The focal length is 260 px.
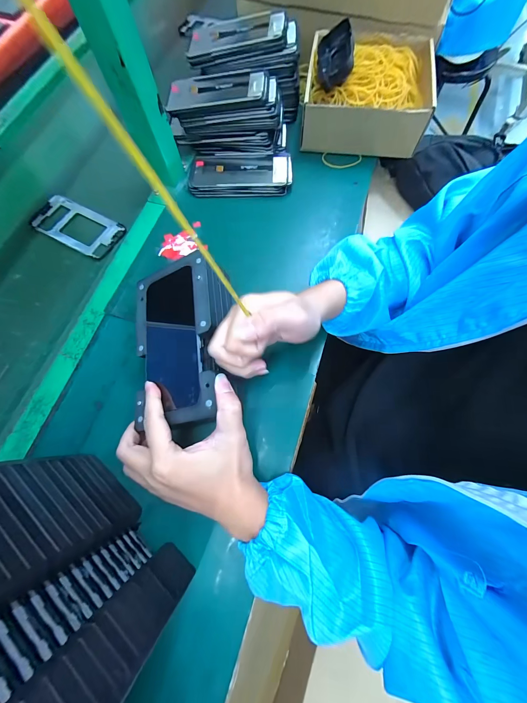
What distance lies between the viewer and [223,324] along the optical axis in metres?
0.25

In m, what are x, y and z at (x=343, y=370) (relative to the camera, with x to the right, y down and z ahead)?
(0.136, 0.032, 0.445)

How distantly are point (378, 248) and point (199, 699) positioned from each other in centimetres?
51.9

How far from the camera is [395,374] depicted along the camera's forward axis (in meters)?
0.32

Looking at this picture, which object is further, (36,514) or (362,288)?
(362,288)

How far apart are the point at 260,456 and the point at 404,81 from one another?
605 mm

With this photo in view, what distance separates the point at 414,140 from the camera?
418 mm

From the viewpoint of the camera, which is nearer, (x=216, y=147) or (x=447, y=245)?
(x=447, y=245)

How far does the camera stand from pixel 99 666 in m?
0.14

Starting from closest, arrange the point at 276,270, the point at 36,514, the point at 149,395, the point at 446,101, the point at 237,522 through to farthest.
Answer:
the point at 36,514 < the point at 237,522 < the point at 149,395 < the point at 276,270 < the point at 446,101

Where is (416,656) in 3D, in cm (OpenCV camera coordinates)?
(12.1, 24.2, 20.6)

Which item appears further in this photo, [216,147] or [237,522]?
[216,147]

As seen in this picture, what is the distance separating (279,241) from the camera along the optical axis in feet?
1.37

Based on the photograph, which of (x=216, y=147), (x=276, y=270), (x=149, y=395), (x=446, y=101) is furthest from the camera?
(x=446, y=101)

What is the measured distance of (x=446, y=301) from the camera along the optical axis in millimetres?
247

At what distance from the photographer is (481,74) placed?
42.97 inches

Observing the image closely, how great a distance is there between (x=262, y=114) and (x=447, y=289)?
0.40 metres

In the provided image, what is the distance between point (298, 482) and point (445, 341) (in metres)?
0.20

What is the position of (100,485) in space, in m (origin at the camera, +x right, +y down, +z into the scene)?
(-0.173, 0.142, 0.275)

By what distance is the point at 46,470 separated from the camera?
0.770ft

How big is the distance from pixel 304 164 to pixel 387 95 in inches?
5.77

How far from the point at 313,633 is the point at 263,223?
0.49 meters

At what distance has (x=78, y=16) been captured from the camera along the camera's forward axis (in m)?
0.27
